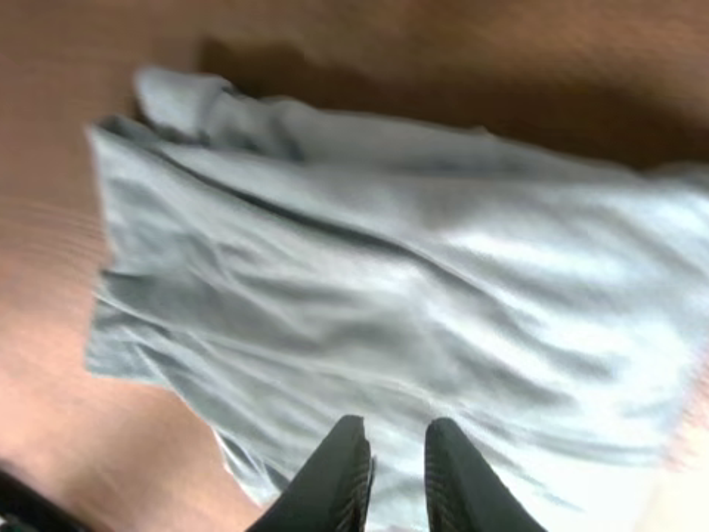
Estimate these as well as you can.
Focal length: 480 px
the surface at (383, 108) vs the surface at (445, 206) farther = the surface at (383, 108)
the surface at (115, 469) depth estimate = 0.391 metres
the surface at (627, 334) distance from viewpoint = 0.115 metres
